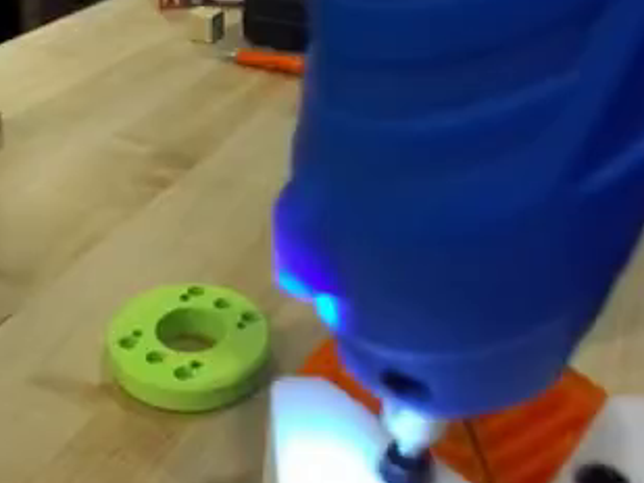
- How wide does the green disc at (188, 332) measure (cm)? Answer in JSON.
- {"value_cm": 8}
- In this picture, how far from the camera is the green disc at (188, 332) (cm)? Answer in JSON.
- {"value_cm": 43}
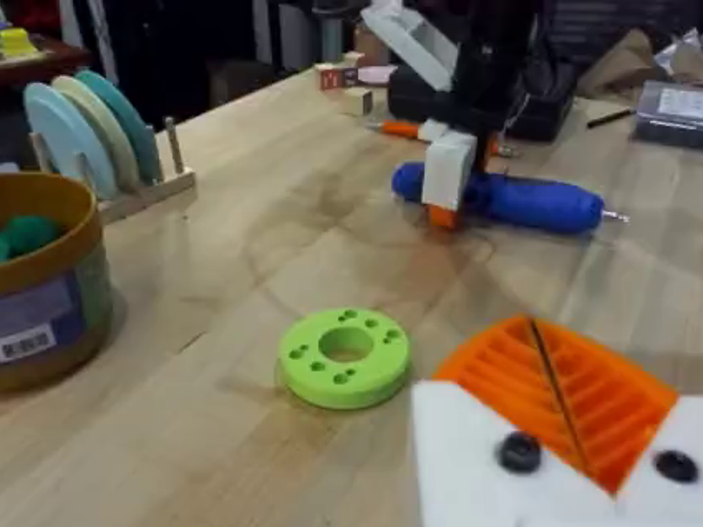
- In this picture, how far from the camera is the screwdriver at (559, 207) (cm)? Answer in JSON.
- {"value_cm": 56}
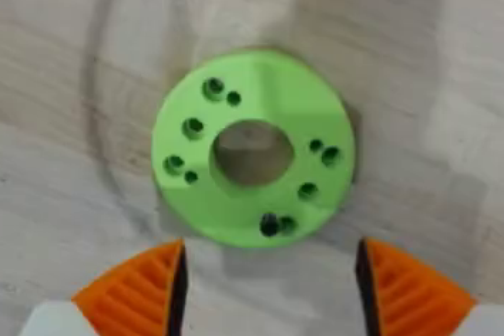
- In this picture, how far from the camera is the green disc at (251, 86) (cm)? Answer in JSON.
- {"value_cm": 21}
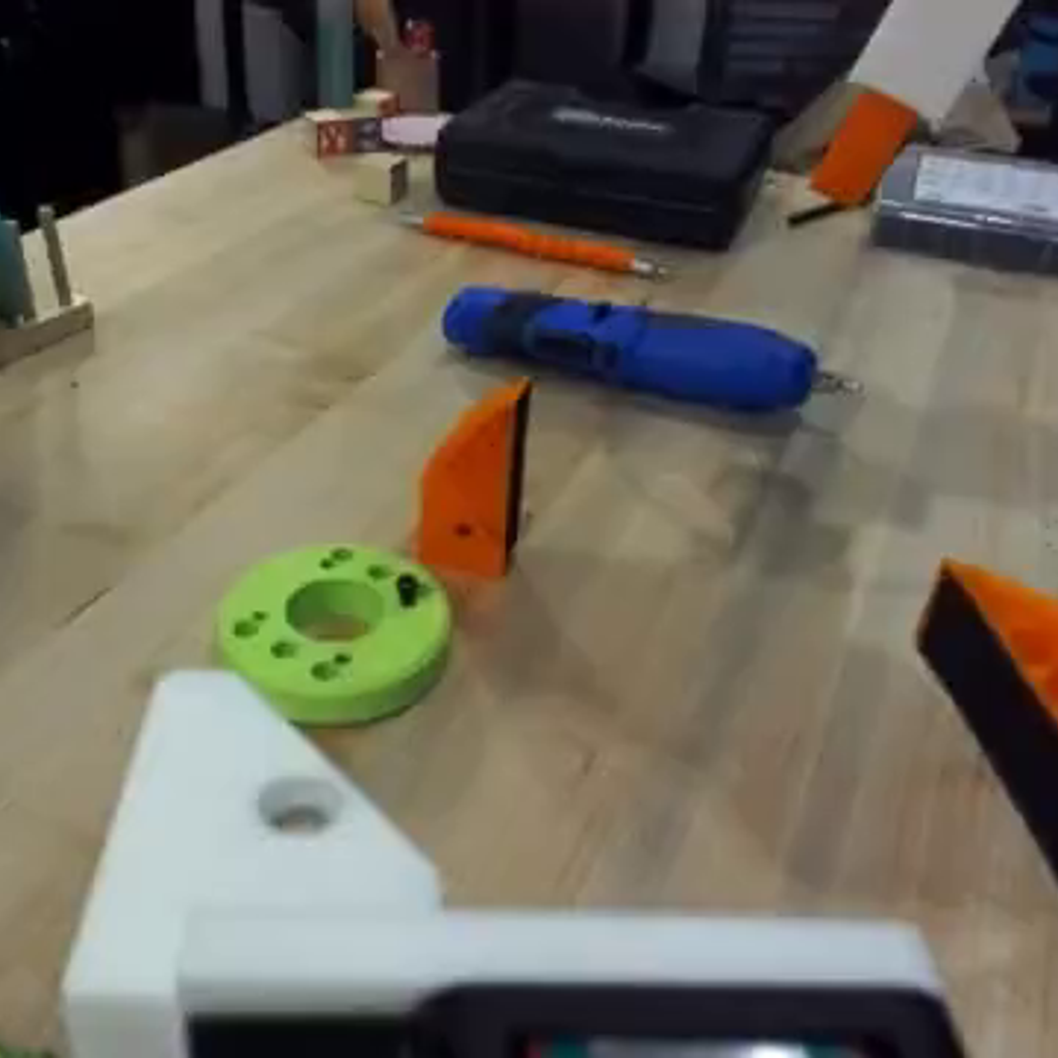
- In this picture, how far from the camera is the blue screwdriver (cm)? Answer in JSON.
- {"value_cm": 57}
